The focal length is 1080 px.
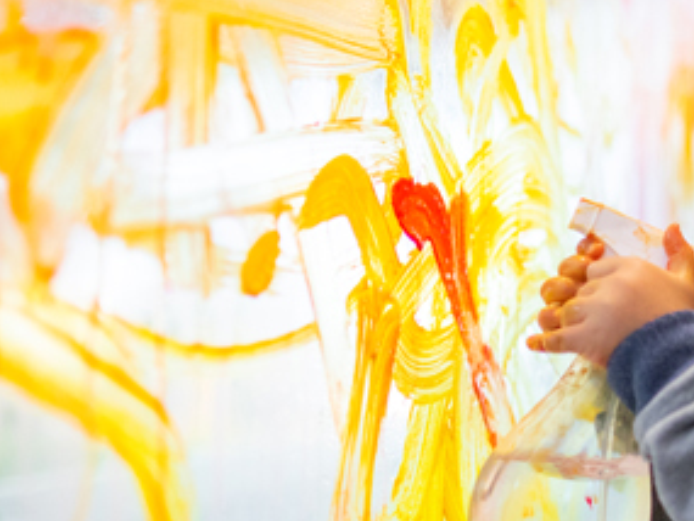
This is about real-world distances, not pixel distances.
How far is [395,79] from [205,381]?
28 centimetres

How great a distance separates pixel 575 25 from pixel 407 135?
0.99ft

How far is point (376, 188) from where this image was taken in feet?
2.62

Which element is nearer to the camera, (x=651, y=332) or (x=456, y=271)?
(x=651, y=332)

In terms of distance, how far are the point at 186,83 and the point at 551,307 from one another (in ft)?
0.90

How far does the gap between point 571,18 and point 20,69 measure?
0.59m

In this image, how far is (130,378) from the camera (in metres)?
0.65

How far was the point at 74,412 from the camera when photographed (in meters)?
0.62

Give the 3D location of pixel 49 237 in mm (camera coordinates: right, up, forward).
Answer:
(-165, 13, 617)

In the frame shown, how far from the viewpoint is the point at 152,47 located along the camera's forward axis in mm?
666

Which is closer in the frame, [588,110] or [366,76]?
[366,76]

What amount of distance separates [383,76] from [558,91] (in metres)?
0.27

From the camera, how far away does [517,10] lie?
953 mm

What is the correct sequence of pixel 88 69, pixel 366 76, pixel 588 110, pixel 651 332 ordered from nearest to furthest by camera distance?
pixel 651 332, pixel 88 69, pixel 366 76, pixel 588 110

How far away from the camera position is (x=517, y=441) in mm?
531

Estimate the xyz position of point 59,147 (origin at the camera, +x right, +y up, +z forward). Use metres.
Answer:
(-0.16, 0.06, 0.63)

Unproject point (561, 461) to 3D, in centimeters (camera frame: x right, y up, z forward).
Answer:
(11, -10, 53)

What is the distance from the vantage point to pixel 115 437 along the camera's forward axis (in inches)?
25.1

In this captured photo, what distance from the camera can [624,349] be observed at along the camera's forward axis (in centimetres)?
49

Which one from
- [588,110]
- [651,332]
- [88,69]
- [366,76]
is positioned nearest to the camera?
[651,332]

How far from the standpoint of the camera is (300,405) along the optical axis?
741mm

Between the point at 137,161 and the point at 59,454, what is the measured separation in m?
0.18

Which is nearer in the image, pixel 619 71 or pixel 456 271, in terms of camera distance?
pixel 456 271
